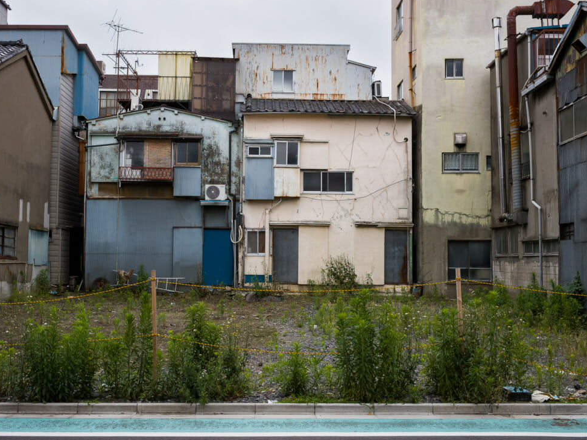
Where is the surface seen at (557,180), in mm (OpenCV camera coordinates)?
(8119, -1219, 17007)

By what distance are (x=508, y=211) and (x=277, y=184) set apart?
9.10m

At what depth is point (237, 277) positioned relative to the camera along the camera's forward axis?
901 inches

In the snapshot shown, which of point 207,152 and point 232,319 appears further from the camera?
point 207,152

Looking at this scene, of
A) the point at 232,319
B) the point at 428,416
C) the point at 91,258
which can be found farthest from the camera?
the point at 91,258

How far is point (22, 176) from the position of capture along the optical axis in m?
20.3

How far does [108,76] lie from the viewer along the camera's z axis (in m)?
46.0

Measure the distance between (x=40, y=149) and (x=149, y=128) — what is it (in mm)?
4564

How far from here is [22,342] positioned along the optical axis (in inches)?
309

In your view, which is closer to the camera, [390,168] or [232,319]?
[232,319]

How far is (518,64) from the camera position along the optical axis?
1990 centimetres

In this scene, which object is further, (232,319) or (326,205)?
(326,205)

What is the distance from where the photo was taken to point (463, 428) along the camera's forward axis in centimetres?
699

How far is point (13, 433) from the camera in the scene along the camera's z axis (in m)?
6.44

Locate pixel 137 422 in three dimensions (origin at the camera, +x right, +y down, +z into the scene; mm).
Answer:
(-2006, 2607, 7001)

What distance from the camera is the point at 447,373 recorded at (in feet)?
26.1

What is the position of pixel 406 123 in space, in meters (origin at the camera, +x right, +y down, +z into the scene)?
(4.88, -4.20, 23.73)

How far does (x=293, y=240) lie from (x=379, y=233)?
3.67 m

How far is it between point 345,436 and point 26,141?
742 inches

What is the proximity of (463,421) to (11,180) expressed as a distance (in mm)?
17712

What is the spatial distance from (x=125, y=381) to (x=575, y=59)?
14981mm

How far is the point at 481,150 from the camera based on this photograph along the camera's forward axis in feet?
75.0

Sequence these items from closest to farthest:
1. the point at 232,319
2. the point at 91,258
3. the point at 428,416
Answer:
the point at 428,416 < the point at 232,319 < the point at 91,258
